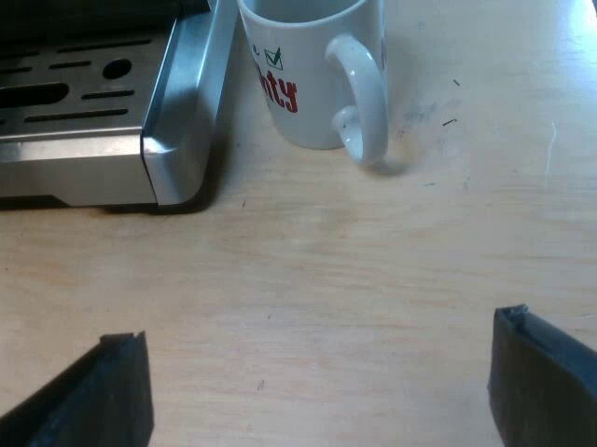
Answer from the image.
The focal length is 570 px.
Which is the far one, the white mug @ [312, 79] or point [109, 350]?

The white mug @ [312, 79]

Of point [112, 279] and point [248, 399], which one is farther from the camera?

Point [112, 279]

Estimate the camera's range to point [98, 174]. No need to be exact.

0.34 meters

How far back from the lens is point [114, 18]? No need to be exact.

0.39 meters

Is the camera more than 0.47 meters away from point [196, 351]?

No

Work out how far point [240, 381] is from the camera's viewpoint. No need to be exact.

0.29 meters

